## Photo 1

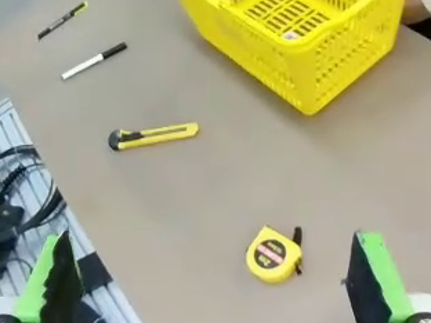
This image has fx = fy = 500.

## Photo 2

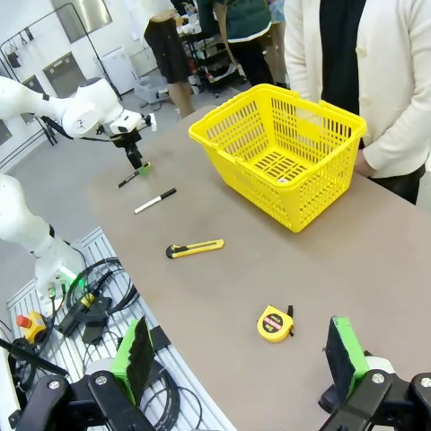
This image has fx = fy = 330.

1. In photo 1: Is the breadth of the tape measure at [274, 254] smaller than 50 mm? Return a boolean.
False
